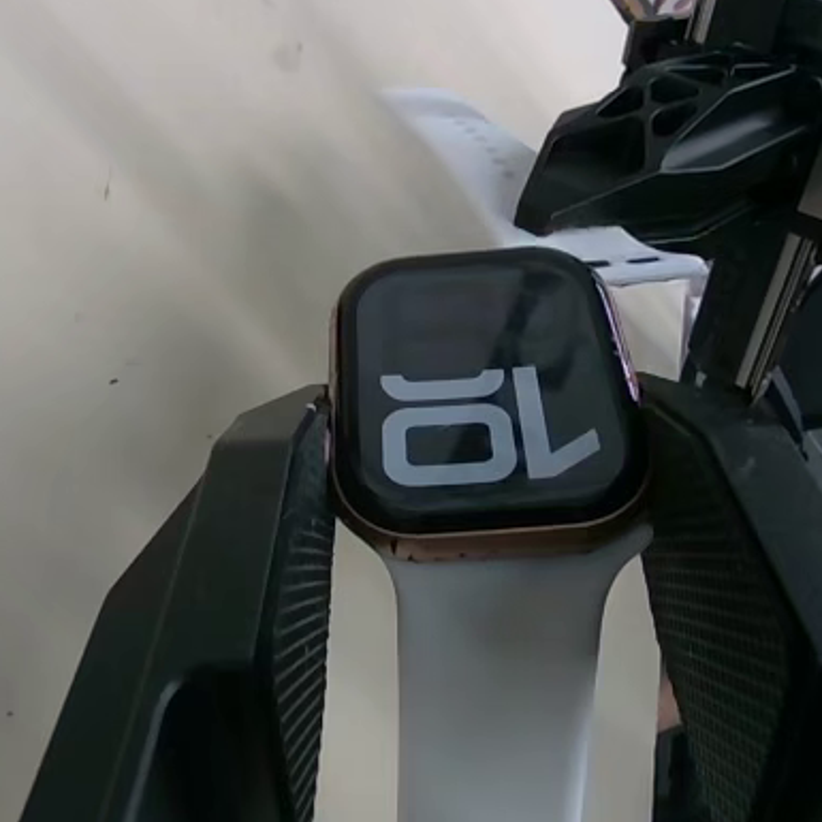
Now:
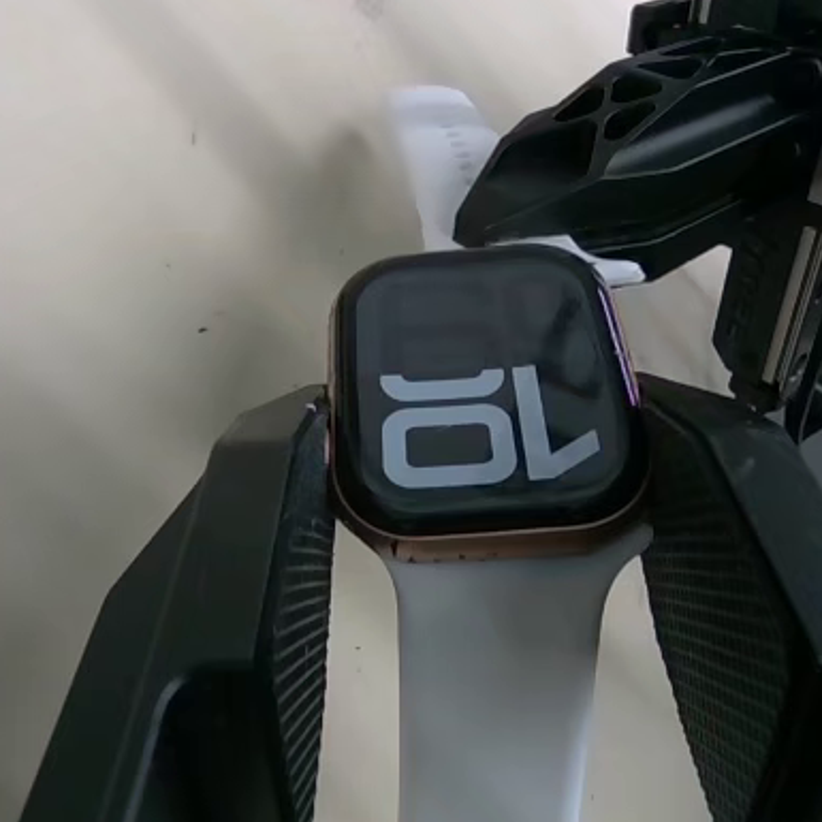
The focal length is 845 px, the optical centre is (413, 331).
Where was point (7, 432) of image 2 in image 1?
out of view
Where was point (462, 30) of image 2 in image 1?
[385, 80]
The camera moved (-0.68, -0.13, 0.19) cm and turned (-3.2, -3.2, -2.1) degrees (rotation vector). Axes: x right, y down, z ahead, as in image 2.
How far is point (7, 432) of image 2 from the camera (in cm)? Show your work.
In image 1: out of view, so can't triangulate
Estimated depth ≈ 12.4 cm
